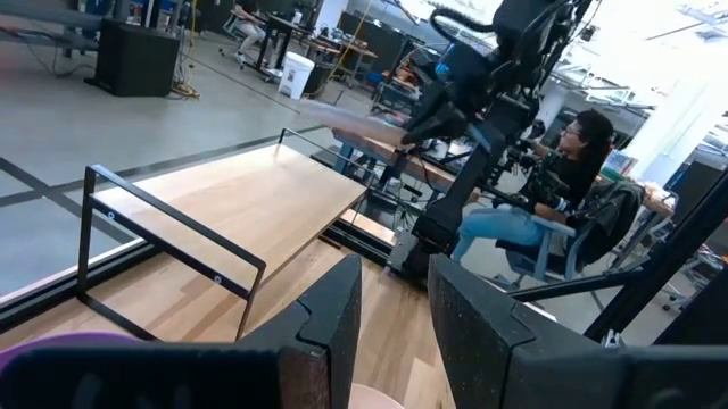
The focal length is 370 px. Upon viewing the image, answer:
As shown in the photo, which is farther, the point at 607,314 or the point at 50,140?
the point at 50,140

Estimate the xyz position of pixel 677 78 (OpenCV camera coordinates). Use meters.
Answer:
(3.472, -1.440, 4.065)

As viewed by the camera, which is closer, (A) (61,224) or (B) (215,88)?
(A) (61,224)

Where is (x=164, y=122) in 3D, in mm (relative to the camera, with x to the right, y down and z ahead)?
(-1780, -757, 3228)

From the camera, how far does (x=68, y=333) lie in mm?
388

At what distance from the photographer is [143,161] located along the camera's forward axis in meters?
2.52

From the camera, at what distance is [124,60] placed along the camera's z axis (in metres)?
3.20

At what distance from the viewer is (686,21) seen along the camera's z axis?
3.94m

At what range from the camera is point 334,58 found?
506.9cm

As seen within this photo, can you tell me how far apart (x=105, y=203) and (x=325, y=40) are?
518.7 centimetres

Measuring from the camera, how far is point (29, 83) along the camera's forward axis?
9.271 ft

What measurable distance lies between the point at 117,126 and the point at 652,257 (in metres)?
3.34

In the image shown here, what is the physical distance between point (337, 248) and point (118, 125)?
2.86m

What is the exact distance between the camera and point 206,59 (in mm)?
5273

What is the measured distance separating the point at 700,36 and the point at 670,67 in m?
0.36

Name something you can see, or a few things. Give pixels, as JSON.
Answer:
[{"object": "seated person", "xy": [569, 148]}]

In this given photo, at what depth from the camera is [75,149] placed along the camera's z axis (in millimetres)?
2306
